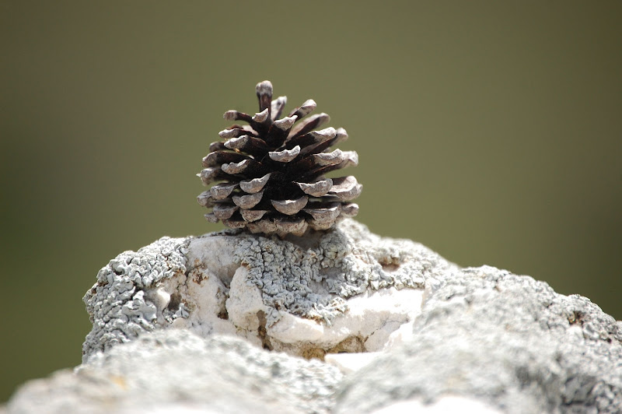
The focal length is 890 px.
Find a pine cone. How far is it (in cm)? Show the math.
Pixel: (277, 170)
Edges: (203, 164), (355, 178)
Apparent size = sqrt((355 - 203)**2 + (178 - 164)**2) = 153 px
Physical size ~ 5.0 cm
Depth = focal length * physical size / apparent size = 890 * 5.0 / 153 = 29.1 cm
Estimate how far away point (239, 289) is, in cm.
27.6
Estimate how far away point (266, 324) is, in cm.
27.2
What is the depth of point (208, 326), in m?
0.28
